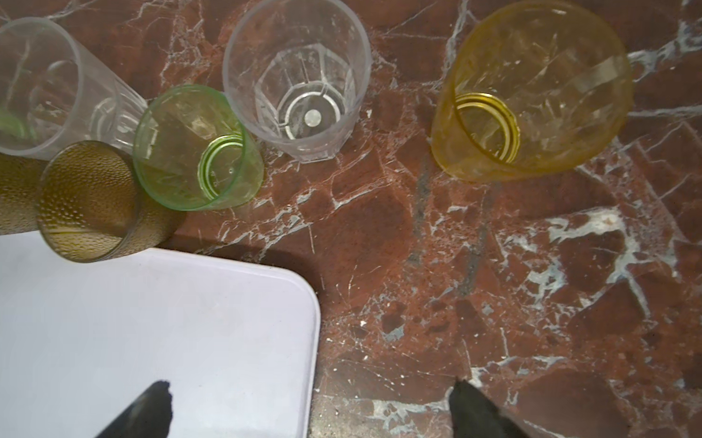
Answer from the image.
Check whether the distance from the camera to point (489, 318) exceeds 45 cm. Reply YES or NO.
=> NO.
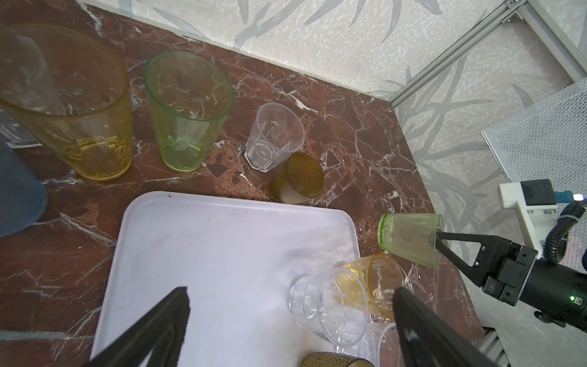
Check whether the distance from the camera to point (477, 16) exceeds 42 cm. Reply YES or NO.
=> YES.
